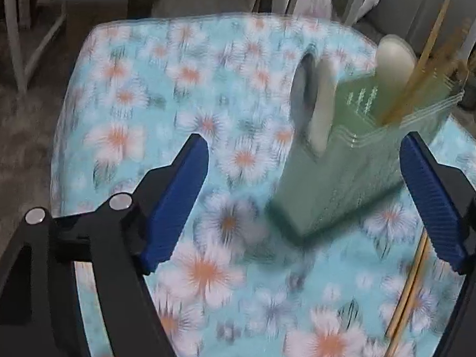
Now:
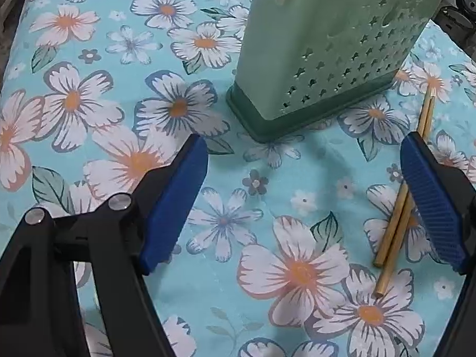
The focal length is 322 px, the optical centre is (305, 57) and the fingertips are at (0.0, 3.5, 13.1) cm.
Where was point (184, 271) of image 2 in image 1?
[244, 347]
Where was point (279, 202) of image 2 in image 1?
[313, 295]
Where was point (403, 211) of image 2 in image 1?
[410, 296]
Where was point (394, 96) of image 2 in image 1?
[405, 196]
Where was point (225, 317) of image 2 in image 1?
out of view
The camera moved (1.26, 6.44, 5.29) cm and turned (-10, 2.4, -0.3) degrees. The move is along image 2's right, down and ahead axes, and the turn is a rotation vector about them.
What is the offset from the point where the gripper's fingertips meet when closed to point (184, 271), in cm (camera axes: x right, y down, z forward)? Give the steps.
Match in image 1: (244, 347)
Lens distortion: large, but it mostly cancels out here
Corrected for the turn = (244, 347) rotated by (10, -2.4, 0.3) degrees = (237, 260)
Disparity in x = 237 − 184 = 53 px
Pixels from centre = 237 − 305 = -68 px
Depth = (focal length × move right − pixels from centre × move ahead) / disparity = (322 × 1.26 − (-68) × 5.29) / 53 = (405.72 − (-359.72)) / 53 = 765.44 / 53 = 14.4 cm
Right of the camera ≈ -6.9 cm
Down from the camera ≈ 12.2 cm
From the fingertips = (right, down, depth) − fingertips = (-6.9, 12.2, 14.4) − (0.0, 3.5, 13.1) = (-6.9, 8.7, 1.3) cm
If I closed now, would that point be between the fingertips? no
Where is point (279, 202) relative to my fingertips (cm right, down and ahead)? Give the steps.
Match in image 1: (313, 295)
Lens distortion: too large to triangulate
Depth by eye ≈ 19.2 cm
Right of the camera ≈ -1.7 cm
Down from the camera ≈ 9.4 cm
From the fingertips = (right, down, depth) − fingertips = (-1.7, 9.4, 19.2) − (0.0, 3.5, 13.1) = (-1.7, 5.9, 6.1) cm
If I closed now, would that point be between the fingertips? no
